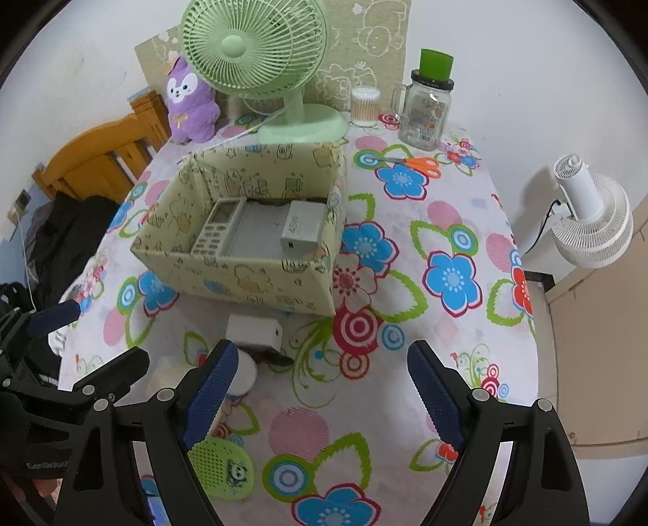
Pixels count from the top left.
Is it more than 30 inches from the camera to the spot at pixel [471, 148]?
no
At what distance from the camera does the spot at pixel [137, 236] appear (inches)? Answer in a sentence.
The spot at pixel [137, 236] has a depth from the camera of 7.8 inches.
how much further back is the spot at pixel [286, 429] compared to the spot at pixel [279, 276]
Use inches. Answer in a sentence.
The spot at pixel [286, 429] is more remote from the camera than the spot at pixel [279, 276] by 1.1 inches.
Depth to the spot at pixel [445, 357], please. Use inches. Answer in a sentence.
The camera is separated from the spot at pixel [445, 357] by 8.8 inches.
Which is farther out, the spot at pixel [403, 356] or the spot at pixel [192, 415]? Answer in a sentence.
In this photo, of the spot at pixel [403, 356] and the spot at pixel [192, 415], the more distant one is the spot at pixel [403, 356].
Not the pixel distance, the real one: how far is the spot at pixel [286, 429] from the spot at pixel [279, 276] (inches)? Answer in a sentence.
The vector from the spot at pixel [286, 429] to the spot at pixel [279, 276] has a length of 5.8 inches.
